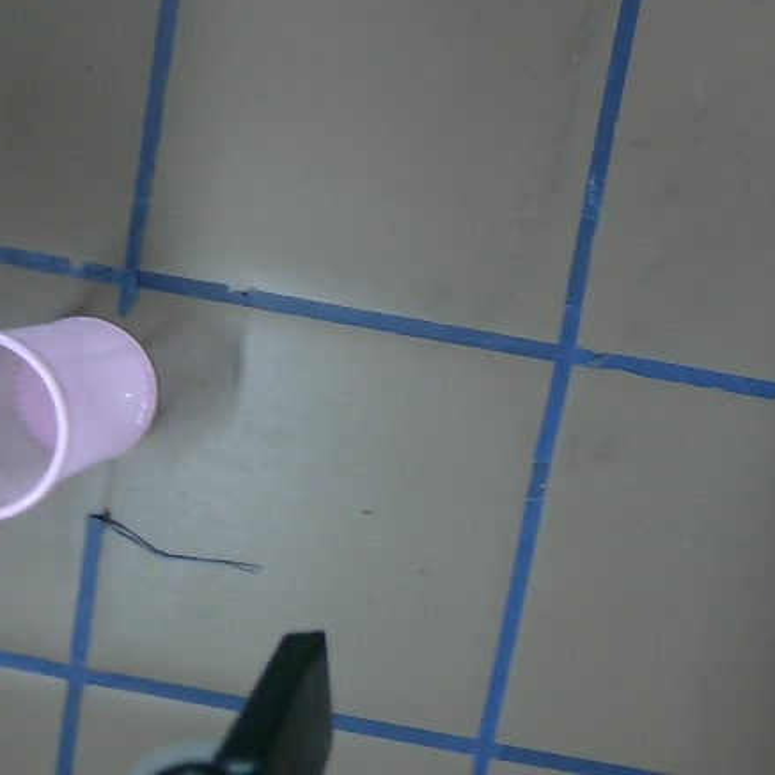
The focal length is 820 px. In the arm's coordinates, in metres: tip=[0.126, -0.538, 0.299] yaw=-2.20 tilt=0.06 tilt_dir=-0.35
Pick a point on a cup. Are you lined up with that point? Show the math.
Cup: pixel (9, 433)
Spot straight below the gripper: (545, 423)
Gap right in the image ≈ -0.289 m
Gap up in the image ≈ 0.005 m
Image right, in the arm's axes = (cos(yaw), sin(yaw)) = (cos(-2.20), sin(-2.20)) = (-0.589, -0.808)
Image up, in the arm's axes = (-sin(yaw), cos(yaw)) = (0.808, -0.589)
Move = gap right × image right + gap up × image up = -0.289 × (-0.589, -0.808) + 0.005 × (0.808, -0.589) = (0.174, 0.231) m
Goal = tip + move = (0.126, -0.538) + (0.174, 0.231) = (0.300, -0.307) m
Length of the move = √(0.174² + 0.231²) = 0.289 m
Lined up (within 0.02 m)? 0.289 ≥ 0.02, so no
